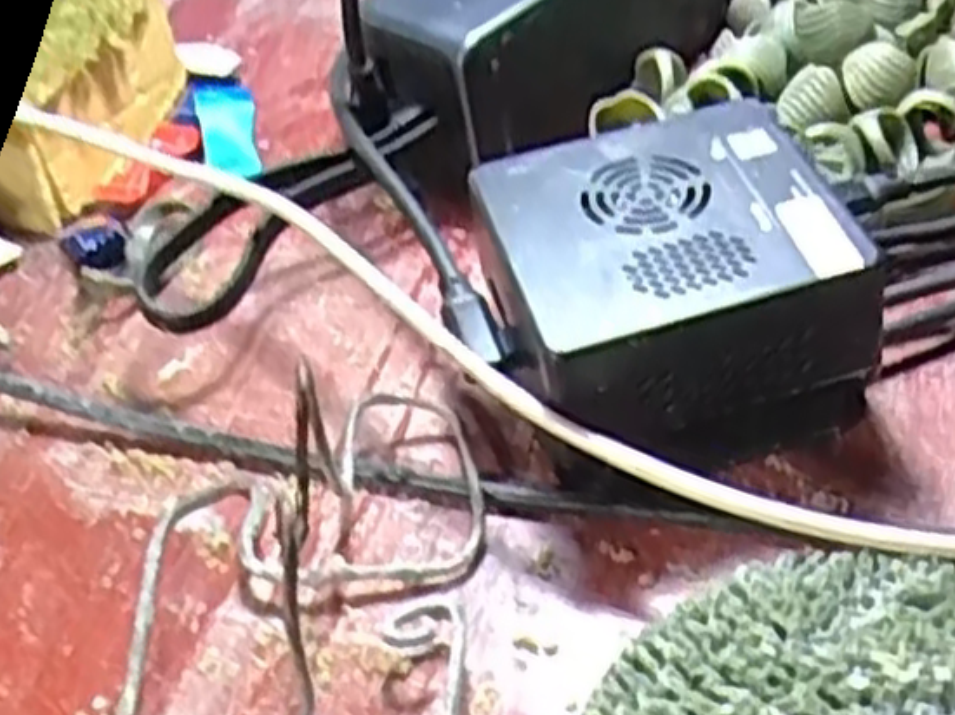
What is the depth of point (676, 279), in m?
0.26
